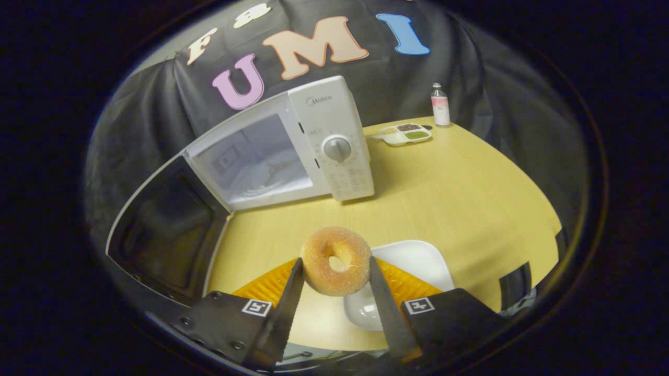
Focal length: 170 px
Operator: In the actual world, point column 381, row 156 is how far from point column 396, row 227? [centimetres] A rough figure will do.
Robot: I get 27 centimetres.
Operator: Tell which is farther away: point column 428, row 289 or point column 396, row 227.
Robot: Point column 396, row 227.
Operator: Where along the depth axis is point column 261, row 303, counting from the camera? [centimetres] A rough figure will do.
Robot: Estimated at 6 centimetres.
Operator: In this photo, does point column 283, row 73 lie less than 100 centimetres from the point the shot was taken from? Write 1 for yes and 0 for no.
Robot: 1
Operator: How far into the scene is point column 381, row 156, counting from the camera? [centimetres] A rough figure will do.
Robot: Close to 47 centimetres.
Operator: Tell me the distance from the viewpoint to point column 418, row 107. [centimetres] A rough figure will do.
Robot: Maybe 59 centimetres.
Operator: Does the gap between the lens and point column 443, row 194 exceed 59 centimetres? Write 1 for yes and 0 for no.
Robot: 0
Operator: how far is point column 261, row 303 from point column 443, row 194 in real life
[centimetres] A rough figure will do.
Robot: They're about 35 centimetres apart.
